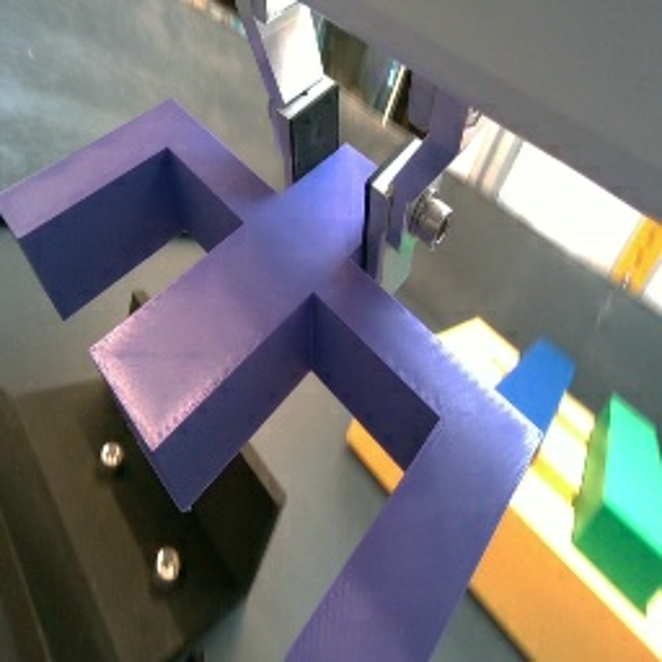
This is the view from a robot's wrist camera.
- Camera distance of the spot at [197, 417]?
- 0.097 m
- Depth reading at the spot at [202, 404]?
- 0.097 m
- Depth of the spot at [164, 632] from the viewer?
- 0.150 m
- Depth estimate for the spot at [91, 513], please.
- 0.169 m
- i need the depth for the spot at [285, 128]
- 0.127 m
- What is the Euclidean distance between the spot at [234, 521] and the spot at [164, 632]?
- 0.039 m
